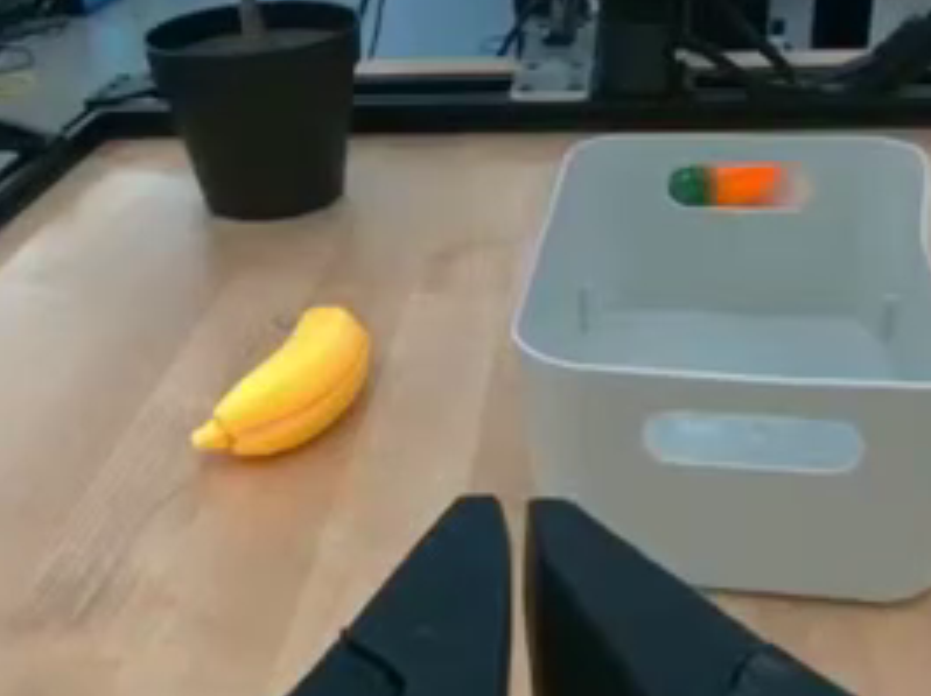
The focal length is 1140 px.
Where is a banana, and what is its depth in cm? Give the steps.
Position in the image: (295, 389)
Endpoints: (259, 366), (325, 429)
Apparent span = sqrt((325 - 259)^2 + (429 - 366)^2) = 91 px
Physical span: about 3.5 cm
Distance = focal length * physical span / apparent span = 1140 * 3.5 / 91 = 43.8 cm
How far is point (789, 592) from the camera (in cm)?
33.9
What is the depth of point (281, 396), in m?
0.424
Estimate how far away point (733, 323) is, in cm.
48.2
